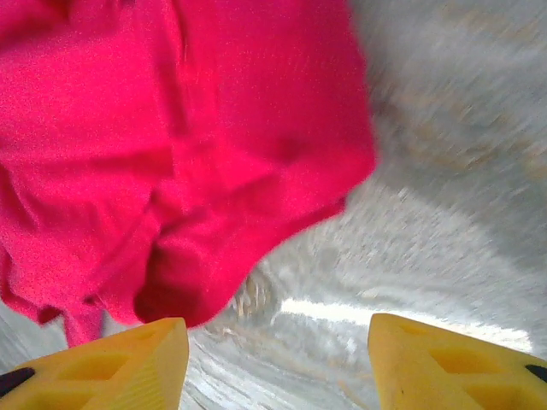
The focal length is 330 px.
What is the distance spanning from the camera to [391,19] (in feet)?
0.44

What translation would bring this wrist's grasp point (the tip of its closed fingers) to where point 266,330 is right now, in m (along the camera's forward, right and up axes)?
(0.114, -0.006, -0.042)

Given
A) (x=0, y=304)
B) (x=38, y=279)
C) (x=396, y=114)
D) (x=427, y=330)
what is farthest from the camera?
(x=0, y=304)

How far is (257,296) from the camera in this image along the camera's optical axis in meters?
0.20

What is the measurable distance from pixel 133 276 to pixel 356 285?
153 mm

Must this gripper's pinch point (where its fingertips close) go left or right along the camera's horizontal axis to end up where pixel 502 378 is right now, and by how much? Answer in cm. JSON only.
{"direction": "right", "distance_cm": 4.0}

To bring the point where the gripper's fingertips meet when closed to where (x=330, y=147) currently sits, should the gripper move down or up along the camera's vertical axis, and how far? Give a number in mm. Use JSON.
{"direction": "up", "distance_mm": 57}

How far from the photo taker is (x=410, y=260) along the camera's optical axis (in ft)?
0.50

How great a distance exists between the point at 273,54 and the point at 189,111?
5.3 cm

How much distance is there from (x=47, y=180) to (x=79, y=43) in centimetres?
9.4

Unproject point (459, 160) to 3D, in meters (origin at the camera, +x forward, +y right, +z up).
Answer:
(0.134, 0.075, 0.018)

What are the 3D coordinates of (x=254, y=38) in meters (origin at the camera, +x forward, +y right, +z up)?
(0.124, -0.008, 0.063)

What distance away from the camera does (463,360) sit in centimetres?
7.2

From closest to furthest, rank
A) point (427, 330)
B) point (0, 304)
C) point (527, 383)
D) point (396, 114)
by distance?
point (527, 383) < point (427, 330) < point (396, 114) < point (0, 304)

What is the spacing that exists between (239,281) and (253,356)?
5.9 centimetres

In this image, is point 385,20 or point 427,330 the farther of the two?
point 385,20

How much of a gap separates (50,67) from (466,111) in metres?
0.21

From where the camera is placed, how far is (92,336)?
0.29m

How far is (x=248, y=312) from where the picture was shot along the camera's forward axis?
0.693 ft

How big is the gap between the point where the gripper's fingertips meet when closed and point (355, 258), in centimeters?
8.3

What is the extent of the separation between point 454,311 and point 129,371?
14.0cm

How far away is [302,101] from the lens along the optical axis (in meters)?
0.12

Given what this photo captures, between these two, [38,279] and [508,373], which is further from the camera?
[38,279]

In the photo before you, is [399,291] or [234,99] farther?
[399,291]

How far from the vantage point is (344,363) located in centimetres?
18.5

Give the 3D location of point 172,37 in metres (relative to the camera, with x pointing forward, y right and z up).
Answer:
(0.151, -0.047, 0.077)

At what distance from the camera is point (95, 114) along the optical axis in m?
0.19
